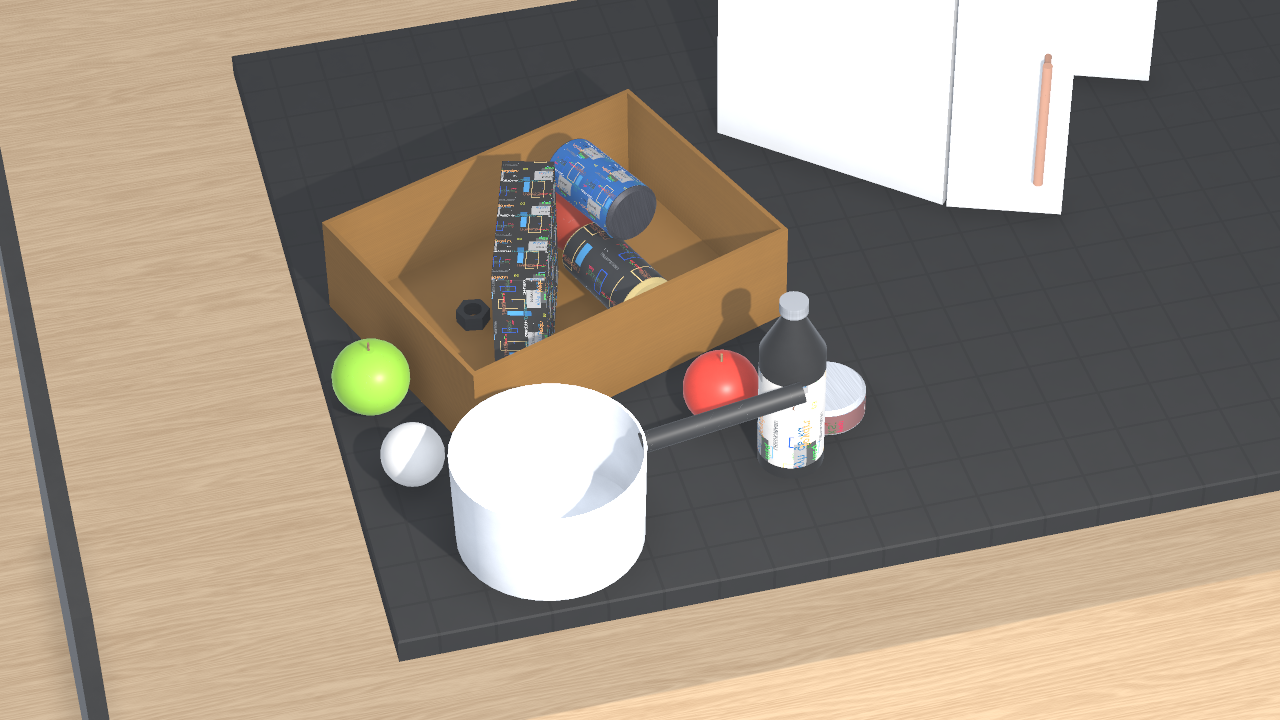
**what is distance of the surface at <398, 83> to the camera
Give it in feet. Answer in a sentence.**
I'd say 13.6 ft.

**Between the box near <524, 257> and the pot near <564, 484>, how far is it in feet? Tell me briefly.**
Roughly 0.8 ft in a straight line.

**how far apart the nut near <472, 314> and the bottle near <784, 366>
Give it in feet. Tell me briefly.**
Looks like 1.5 ft.

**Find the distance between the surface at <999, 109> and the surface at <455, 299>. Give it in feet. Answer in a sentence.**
I get 2.1 ft.

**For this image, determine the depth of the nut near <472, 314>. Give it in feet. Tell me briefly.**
Around 12.6 ft.

